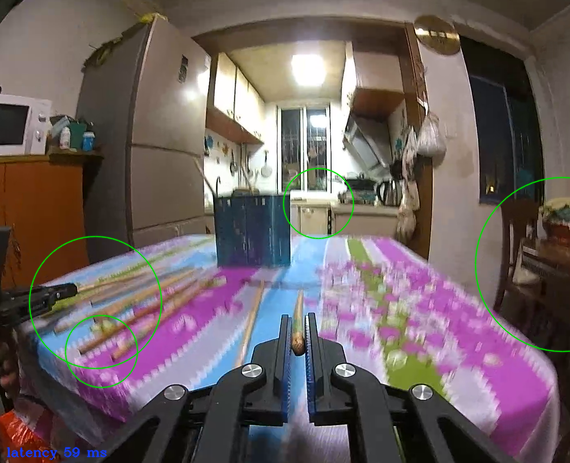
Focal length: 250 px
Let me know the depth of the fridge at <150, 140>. 93.2cm
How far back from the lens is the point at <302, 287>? 35.9cm
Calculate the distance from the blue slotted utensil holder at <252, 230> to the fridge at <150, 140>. 81.1cm
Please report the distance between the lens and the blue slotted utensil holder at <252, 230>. 46.0cm
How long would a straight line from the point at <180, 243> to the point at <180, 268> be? 33.1cm
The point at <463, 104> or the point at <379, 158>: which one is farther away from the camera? the point at <379, 158>
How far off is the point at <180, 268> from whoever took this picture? 46.9cm
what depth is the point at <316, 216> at 312.1cm
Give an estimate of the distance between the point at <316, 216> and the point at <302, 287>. 280.0cm
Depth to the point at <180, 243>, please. 77.0cm
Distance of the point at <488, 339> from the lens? 17.0cm
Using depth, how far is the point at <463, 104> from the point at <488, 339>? 164.7cm
